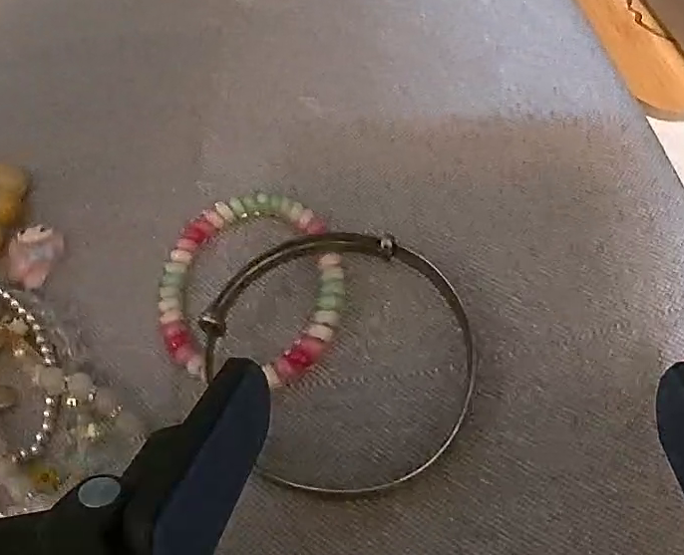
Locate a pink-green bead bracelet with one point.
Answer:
[179, 284]

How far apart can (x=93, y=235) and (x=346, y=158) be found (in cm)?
7.8

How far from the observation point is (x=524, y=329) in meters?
0.139

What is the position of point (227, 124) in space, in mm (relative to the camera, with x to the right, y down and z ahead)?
(-37, -47, 188)

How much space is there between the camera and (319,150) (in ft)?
0.580

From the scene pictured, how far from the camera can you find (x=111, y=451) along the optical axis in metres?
0.134

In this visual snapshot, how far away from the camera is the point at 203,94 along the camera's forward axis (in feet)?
0.649

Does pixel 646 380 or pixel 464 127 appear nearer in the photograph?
pixel 646 380

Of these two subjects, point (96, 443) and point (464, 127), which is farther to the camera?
point (464, 127)

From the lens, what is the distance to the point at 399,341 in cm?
14.2

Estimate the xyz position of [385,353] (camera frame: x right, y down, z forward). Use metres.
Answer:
(0.010, 0.018, 0.141)

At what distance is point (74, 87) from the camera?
208 millimetres

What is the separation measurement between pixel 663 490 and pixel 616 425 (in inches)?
0.73

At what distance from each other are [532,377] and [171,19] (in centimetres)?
19.3

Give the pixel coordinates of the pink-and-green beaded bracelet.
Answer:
(249,289)

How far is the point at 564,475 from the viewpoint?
120 mm

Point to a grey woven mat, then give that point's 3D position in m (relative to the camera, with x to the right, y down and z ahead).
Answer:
(299, 5), at (-0.019, -0.103, 0.220)

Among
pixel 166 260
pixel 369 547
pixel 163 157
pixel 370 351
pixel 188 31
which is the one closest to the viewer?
pixel 369 547

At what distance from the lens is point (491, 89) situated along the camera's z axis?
180 mm

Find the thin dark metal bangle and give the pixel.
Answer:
(359,364)

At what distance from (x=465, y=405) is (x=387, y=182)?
2.65 inches
